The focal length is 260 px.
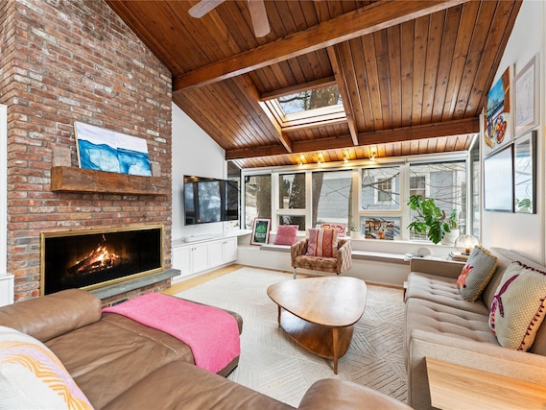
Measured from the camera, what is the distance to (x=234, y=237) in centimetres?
544

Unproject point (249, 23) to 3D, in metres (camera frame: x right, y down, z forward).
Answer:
(-0.26, -2.01, 2.85)

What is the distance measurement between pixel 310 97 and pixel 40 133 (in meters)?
3.39

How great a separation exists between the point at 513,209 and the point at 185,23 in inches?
154

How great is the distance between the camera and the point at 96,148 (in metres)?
2.83

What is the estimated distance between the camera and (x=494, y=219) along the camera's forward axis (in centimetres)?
295

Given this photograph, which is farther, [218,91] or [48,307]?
[218,91]

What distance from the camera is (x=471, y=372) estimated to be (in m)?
1.19

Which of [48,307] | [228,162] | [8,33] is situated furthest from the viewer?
[228,162]

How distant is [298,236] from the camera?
553cm

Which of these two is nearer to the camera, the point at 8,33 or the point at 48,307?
the point at 48,307

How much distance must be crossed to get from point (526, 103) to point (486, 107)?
1218 mm

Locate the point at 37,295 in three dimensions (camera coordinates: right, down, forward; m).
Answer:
(-2.27, 0.87, 2.42)

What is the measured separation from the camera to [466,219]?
4265mm

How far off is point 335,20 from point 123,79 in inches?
102

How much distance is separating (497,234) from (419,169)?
6.76 feet

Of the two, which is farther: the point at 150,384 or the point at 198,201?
the point at 198,201

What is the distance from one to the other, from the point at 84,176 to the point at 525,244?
409 centimetres

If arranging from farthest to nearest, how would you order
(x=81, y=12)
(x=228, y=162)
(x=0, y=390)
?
(x=228, y=162), (x=81, y=12), (x=0, y=390)

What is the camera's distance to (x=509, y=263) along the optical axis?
6.78 feet

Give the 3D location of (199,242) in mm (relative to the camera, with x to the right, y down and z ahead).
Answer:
(-1304, 659, 4495)

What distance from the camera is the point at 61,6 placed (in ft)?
8.59

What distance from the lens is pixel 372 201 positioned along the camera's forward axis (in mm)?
4996
